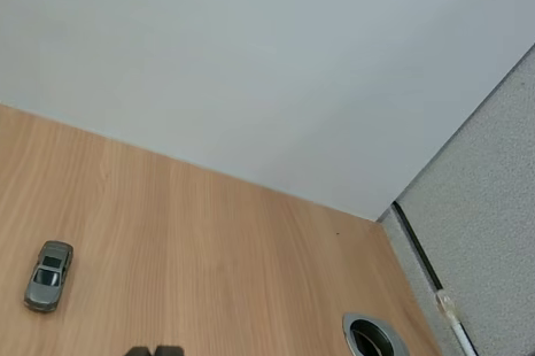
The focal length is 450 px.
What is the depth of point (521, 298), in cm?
44.9
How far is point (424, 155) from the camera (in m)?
0.593
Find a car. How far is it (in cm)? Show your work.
Pixel: (44, 292)
Opposite edges: (32, 270), (65, 281)
Span in pixels = √((65 - 32)² + (281 - 270)²) = 35 px
True span ≈ 2.7 cm
Distance = focal length × true span / span in pixels = 450 × 2.7 / 35 = 34.7 cm
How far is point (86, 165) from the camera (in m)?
0.499
